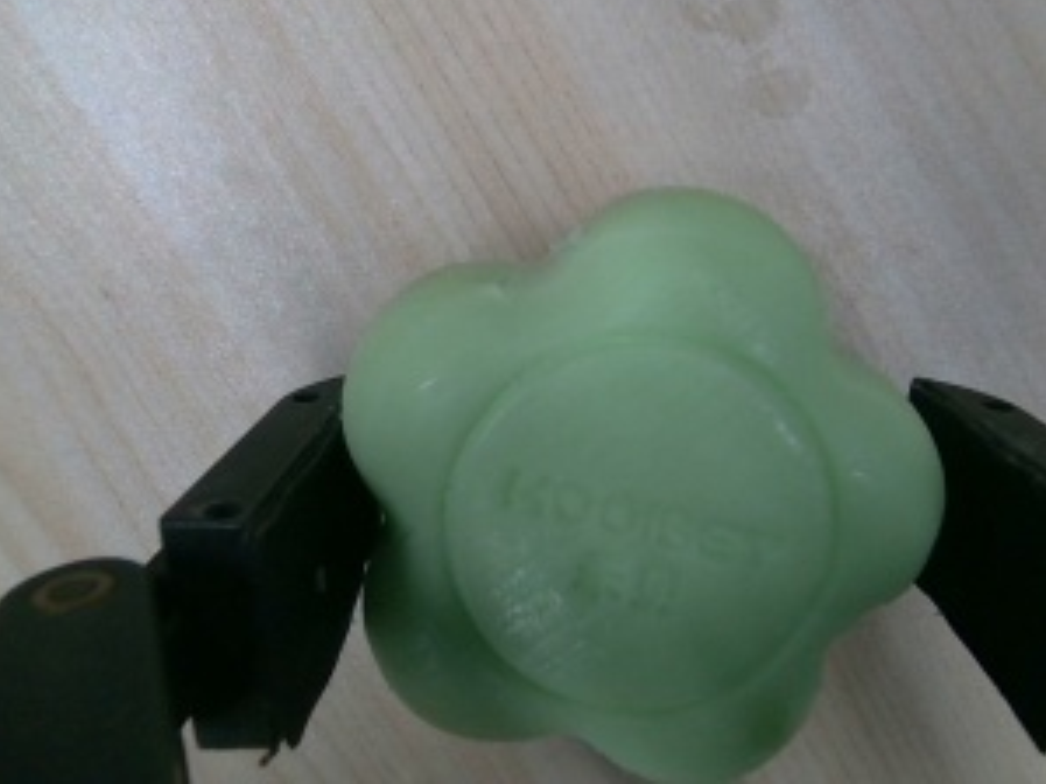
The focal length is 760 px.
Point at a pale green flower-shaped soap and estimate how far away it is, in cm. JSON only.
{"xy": [652, 477], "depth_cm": 6.0}
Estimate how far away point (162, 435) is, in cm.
10.6
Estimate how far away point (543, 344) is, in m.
0.061
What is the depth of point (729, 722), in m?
0.066
